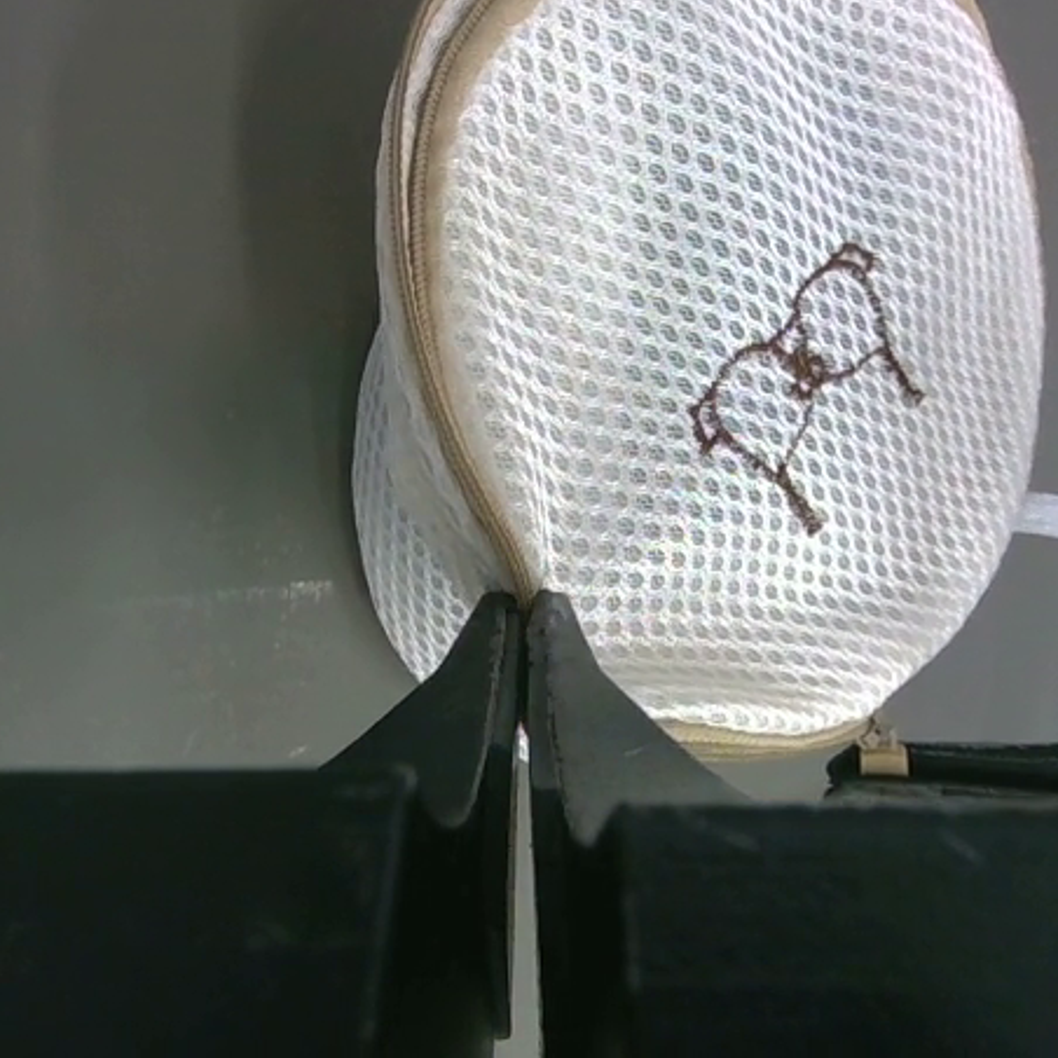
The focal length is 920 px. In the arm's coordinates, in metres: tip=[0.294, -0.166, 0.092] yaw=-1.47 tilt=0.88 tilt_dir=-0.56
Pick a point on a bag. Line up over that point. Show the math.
Bag: pixel (705, 366)
Where the gripper would land: (326, 522)
Error right in the image ≈ 0.040 m
Error up in the image ≈ 0.038 m
Image right, in the arm's axes = (cos(yaw), sin(yaw)) = (cos(-1.47), sin(-1.47)) = (0.101, -0.995)
Image up, in the arm's axes = (-sin(yaw), cos(yaw)) = (0.995, 0.101)
Move = error right × image right + error up × image up = 0.040 × (0.101, -0.995) + 0.038 × (0.995, 0.101) = (0.042, -0.036) m
New position = tip + move = (0.294, -0.166) + (0.042, -0.036) = (0.336, -0.202) m
Length of the move = √(0.042² + (-0.036)²) = 0.055 m
Lined up already (within 0.02 m)? 0.055 ≥ 0.02, so no
